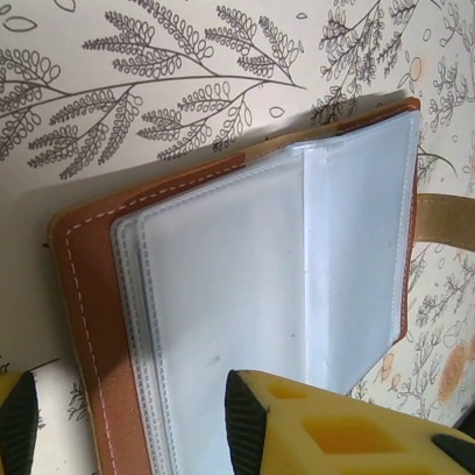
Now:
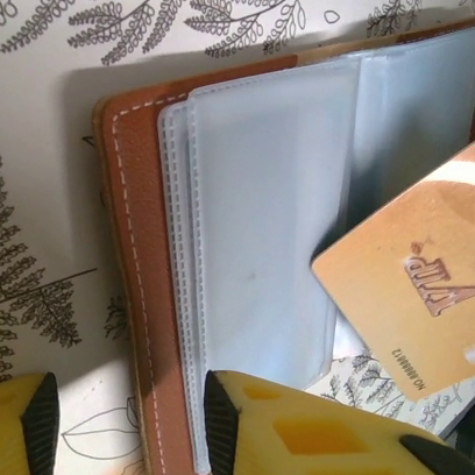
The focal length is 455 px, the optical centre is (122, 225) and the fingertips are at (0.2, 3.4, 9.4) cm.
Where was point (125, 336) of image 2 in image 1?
[86, 417]
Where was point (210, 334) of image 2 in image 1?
[175, 416]
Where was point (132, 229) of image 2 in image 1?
[87, 327]
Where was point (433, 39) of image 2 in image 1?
[369, 127]
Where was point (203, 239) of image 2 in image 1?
[161, 333]
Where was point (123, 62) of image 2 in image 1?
[80, 175]
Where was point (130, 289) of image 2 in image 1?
[87, 379]
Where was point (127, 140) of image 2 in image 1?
[82, 248]
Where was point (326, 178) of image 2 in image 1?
[283, 263]
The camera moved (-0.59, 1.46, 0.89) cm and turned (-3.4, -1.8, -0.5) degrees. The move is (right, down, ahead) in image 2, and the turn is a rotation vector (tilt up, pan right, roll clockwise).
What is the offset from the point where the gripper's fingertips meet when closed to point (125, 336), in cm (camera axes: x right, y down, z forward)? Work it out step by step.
In image 1: (86, 417)
Lens distortion: small
Corrected for the turn = (86, 417) rotated by (3.4, 1.8, 0.5) degrees = (99, 385)
Parallax in y = 385 − 336 = 49 px
Pixels from centre = 385 − 225 = 160 px
Depth = (focal length × move down − pixels from centre × move ahead) ÷ parallax = (455 × 1.46 − 160 × 0.89) ÷ 49 = (664.3 − 142.4) ÷ 49 = 521.9 ÷ 49 = 10.7 cm
Right of the camera = (x − centre x) × depth ÷ focal length = (125 − 122) × 10.7 ÷ 455 = 0.1 cm
Down from the camera = (y − centre y) × depth ÷ focal length = (336 − 225) × 10.7 ÷ 455 = 2.6 cm
From the fingertips = (right, down, depth) − fingertips = (0.1, 2.6, 10.7) − (0.2, 3.4, 9.4) = (-0.1, -0.8, 1.3) cm
Is that point where the fingertips would close? no
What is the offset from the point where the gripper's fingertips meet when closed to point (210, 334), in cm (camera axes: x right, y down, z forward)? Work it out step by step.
In image 1: (175, 416)
Lens distortion: small
Corrected for the turn = (175, 416) rotated by (3.4, 1.8, 0.5) degrees = (187, 386)
Parallax in y = 386 − 334 = 52 px
Pixels from centre = 386 − 225 = 161 px
Depth = (focal length × move down − pixels from centre × move ahead) ÷ parallax = (455 × 1.46 − 161 × 0.89) ÷ 52 = (664.3 − 143.29) ÷ 52 = 521.01 ÷ 52 = 10.0 cm
Right of the camera = (x − centre x) × depth ÷ focal length = (210 − 122) × 10.0 ÷ 455 = 1.9 cm
Down from the camera = (y − centre y) × depth ÷ focal length = (334 − 225) × 10.0 ÷ 455 = 2.4 cm
From the fingertips = (right, down, depth) − fingertips = (1.9, 2.4, 10.0) − (0.2, 3.4, 9.4) = (1.7, -1.0, 0.6) cm
Is that point where the fingertips would close? maybe
